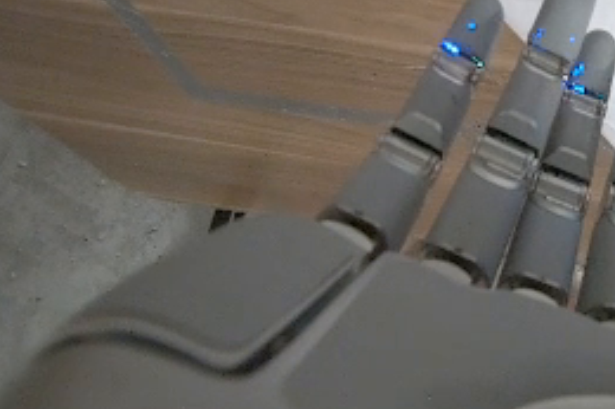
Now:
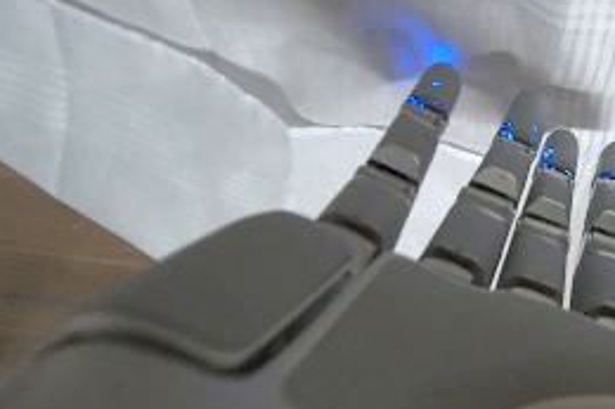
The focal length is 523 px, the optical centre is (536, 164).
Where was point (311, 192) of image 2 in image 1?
out of view
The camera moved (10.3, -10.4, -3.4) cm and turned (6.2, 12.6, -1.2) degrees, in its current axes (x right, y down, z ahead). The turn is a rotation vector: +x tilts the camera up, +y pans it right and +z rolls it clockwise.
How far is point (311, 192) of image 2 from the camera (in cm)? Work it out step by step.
In image 1: out of view, so can't triangulate
Estimated depth ≈ 25.2 cm
